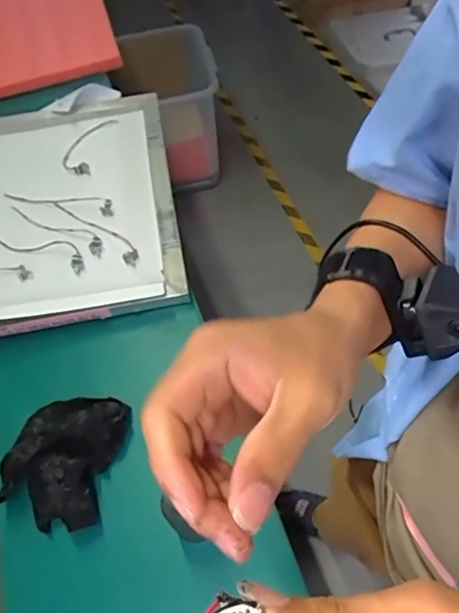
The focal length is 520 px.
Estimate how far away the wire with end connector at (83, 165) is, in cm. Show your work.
Opposite edges: (105, 120), (77, 175)
True size ≈ 11.5 cm
Size in the image = sqrt((105 - 77)^2 + (175 - 120)^2) = 62 px
Distance from the camera = focal length * true size / size in the image = 520 * 11.5 / 62 = 96.5 cm
